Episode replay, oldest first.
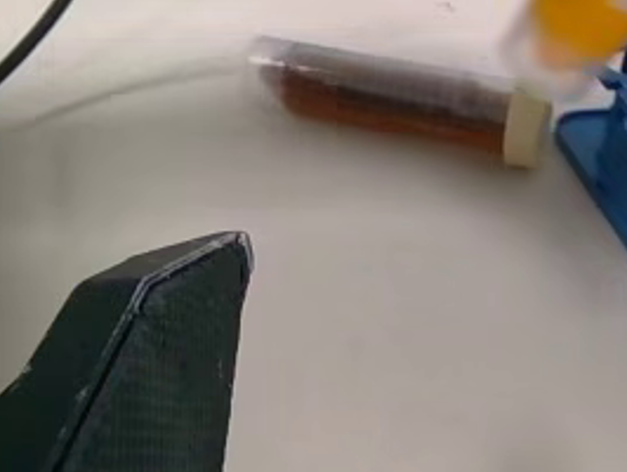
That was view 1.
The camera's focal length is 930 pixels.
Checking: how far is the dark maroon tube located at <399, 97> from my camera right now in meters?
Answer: Estimated at 0.336 m.
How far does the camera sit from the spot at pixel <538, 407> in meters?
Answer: I'd say 0.240 m.
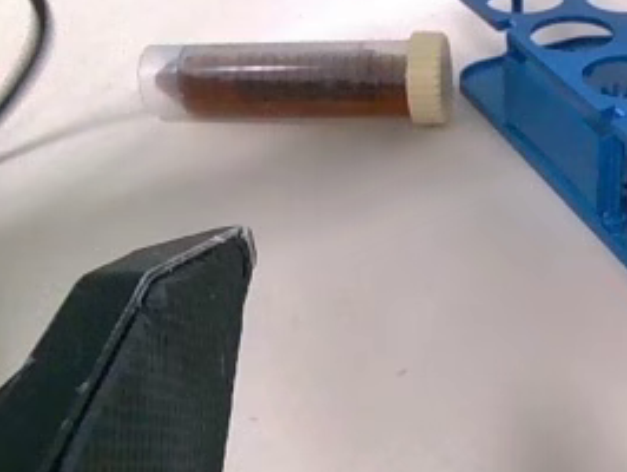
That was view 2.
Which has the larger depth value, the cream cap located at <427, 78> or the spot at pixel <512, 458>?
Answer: The cream cap located at <427, 78> is the more distant one.
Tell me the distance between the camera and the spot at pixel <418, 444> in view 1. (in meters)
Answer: It's 0.230 m away.
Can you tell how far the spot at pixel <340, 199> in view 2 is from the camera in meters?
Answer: The spot at pixel <340, 199> in view 2 sits about 0.311 m away.
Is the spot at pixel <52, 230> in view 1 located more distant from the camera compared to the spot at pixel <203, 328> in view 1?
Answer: Yep
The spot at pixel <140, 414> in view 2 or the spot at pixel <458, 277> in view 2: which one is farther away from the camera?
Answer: The spot at pixel <458, 277> in view 2 is further.
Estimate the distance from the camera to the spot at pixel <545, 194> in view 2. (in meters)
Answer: That's 0.300 m.
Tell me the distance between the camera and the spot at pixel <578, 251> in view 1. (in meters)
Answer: It's 0.296 m away.
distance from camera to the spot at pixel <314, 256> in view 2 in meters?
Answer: Around 0.288 m.
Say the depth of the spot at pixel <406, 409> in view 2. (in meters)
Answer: Maybe 0.232 m.
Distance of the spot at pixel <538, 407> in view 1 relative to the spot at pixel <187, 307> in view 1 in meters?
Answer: About 0.173 m, straight-line.
